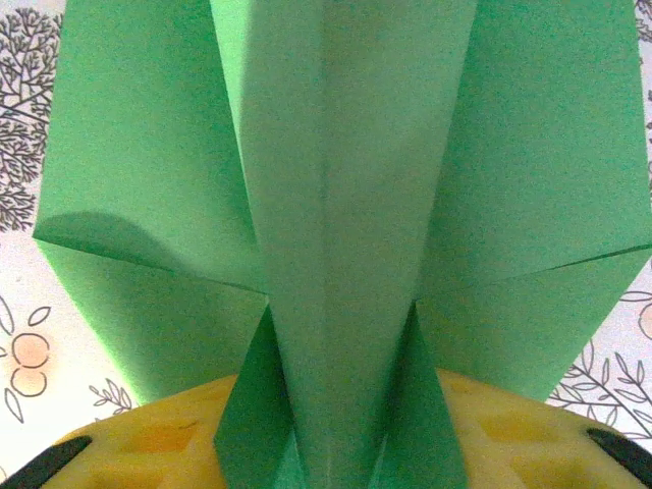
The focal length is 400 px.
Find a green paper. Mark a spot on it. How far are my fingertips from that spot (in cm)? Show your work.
Where the fingertips would meet: pixel (337, 390), depth ~ 9.4 cm
Green paper: pixel (175, 333), depth ~ 8.7 cm
Ahead = object depth - fingertip depth = 8.7 - 9.4 = -0.7 cm
Right of the fingertips ~ -3.6 cm
Down from the fingertips ~ -1.5 cm
Total distance = sqrt(ahead**2 + right**2 + down**2) = sqrt((-0.7)**2 + (-3.6)**2 + (-1.5)**2) = 4.0 cm
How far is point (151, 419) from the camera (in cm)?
7.1
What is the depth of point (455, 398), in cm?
7.4
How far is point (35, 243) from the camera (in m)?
0.095
